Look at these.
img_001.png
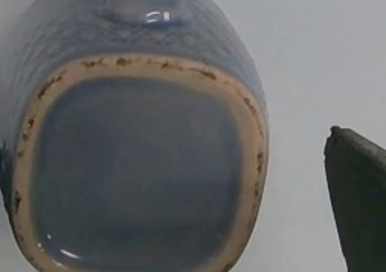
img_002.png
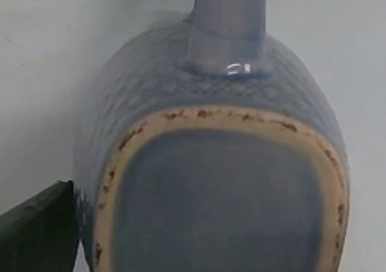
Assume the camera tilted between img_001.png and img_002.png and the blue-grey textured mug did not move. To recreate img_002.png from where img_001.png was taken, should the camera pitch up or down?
up
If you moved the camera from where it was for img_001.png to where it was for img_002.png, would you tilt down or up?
up
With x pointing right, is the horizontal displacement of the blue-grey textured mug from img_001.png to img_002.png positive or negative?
positive
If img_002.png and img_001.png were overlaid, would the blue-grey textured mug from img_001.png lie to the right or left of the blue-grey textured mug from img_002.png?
left
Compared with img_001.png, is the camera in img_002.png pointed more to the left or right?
left
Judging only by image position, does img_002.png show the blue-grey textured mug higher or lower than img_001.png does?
lower
